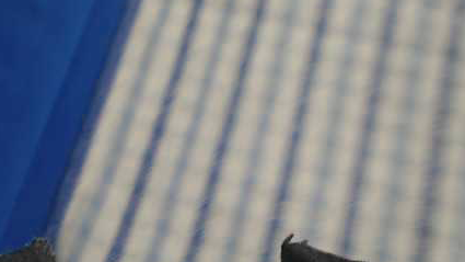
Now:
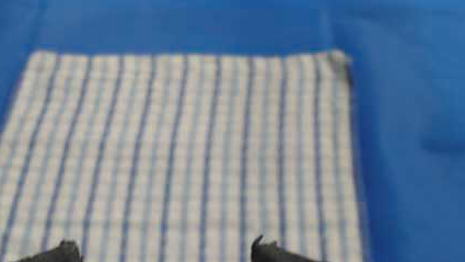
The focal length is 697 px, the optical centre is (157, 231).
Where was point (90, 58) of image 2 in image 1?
out of view
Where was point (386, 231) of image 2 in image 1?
out of view
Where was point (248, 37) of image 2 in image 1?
out of view
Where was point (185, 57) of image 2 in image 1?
out of view
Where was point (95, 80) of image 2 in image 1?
out of view
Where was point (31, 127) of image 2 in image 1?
out of view
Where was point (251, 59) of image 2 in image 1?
out of view
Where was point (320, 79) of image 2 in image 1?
out of view
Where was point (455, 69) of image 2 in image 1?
out of view
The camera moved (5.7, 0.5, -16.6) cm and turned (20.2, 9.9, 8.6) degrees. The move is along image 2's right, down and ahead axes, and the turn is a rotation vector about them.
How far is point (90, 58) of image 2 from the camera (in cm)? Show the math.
Same point in image 1: out of view, so can't triangulate
Estimated depth ≈ 56.2 cm
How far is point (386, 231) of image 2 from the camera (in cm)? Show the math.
Same point in image 1: out of view, so can't triangulate
Estimated depth ≈ 43.4 cm
